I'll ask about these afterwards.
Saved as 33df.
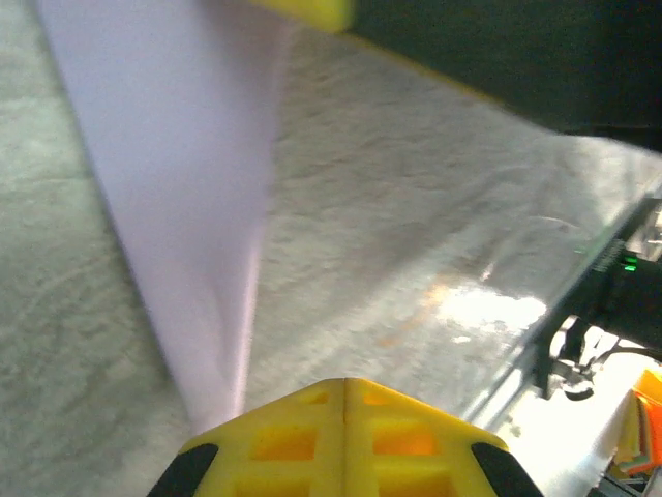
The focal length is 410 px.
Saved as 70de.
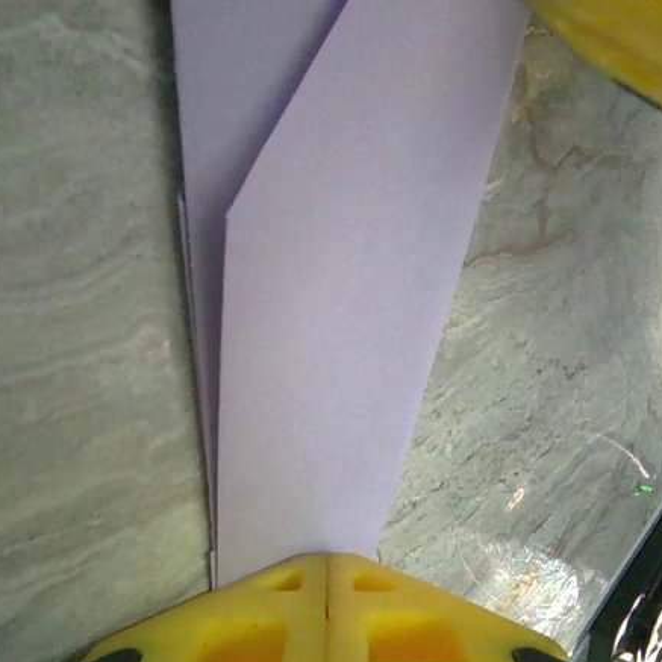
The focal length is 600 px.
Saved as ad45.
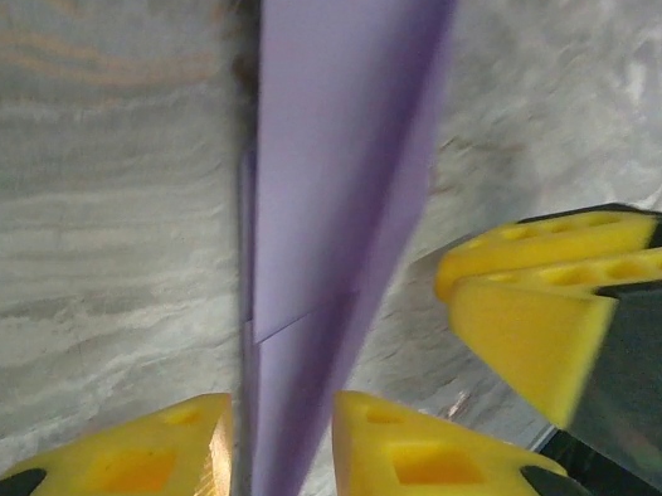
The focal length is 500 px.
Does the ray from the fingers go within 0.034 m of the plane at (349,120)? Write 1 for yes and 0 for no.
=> 0
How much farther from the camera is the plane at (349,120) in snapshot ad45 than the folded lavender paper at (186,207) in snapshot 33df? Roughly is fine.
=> 0.05 m
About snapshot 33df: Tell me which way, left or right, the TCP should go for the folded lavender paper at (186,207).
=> Left
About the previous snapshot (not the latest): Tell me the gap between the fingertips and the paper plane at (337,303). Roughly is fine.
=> 0.05 m
